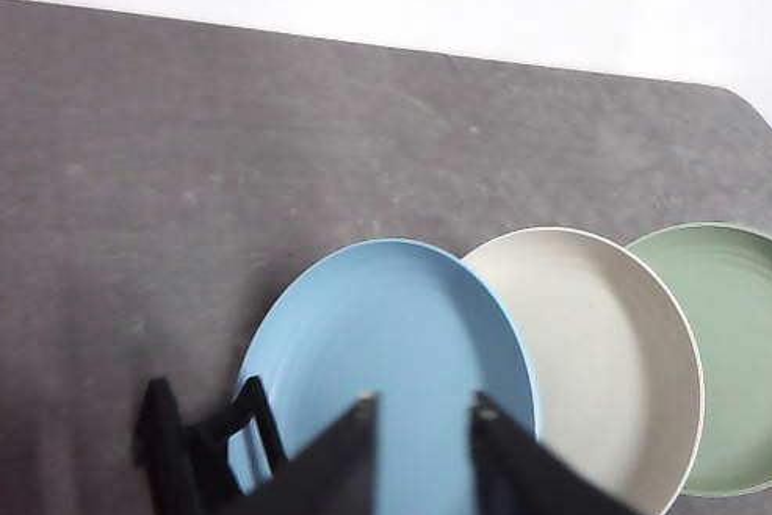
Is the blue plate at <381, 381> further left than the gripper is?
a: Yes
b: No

a

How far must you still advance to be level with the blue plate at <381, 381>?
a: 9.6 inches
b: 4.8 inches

a

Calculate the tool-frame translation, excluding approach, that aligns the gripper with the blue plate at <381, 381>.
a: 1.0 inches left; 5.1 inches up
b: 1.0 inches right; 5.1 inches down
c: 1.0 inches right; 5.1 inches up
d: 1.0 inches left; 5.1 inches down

d

